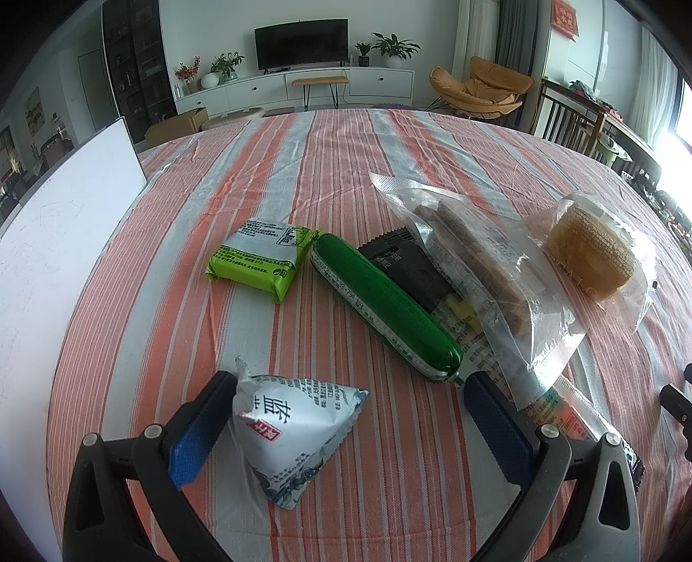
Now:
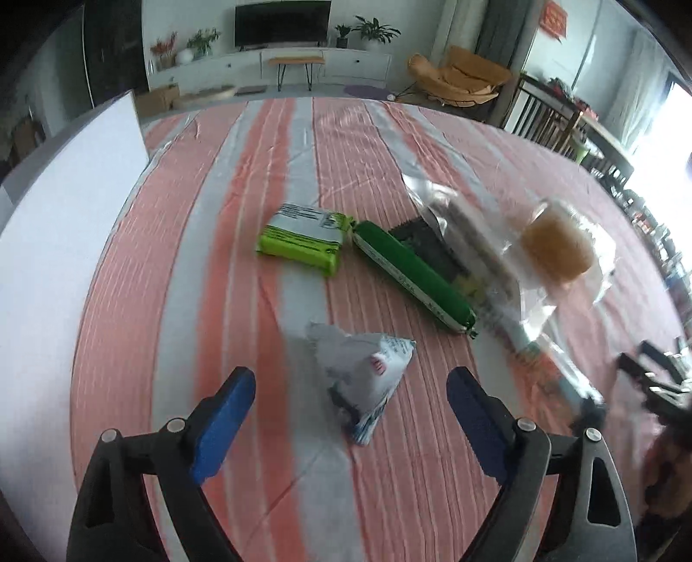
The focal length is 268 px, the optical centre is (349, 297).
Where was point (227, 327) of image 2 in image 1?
[169, 355]
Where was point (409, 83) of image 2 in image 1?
[434, 98]
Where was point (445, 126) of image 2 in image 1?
[457, 129]
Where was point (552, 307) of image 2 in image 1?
[580, 336]
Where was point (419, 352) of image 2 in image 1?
[379, 404]
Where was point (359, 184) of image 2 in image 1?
[341, 195]
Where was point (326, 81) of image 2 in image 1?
[353, 100]
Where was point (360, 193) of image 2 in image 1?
[339, 203]
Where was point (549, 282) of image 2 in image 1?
[578, 302]
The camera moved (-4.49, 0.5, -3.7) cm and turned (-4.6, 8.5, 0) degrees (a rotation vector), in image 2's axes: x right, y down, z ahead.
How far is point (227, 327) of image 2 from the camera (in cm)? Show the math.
Same point in image 1: (169, 355)
Lens distortion: too large to triangulate
Depth ≈ 14.4 cm
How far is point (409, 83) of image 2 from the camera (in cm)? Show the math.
Same point in image 1: (434, 98)
Lens distortion: too large to triangulate
Depth ≈ 202.6 cm
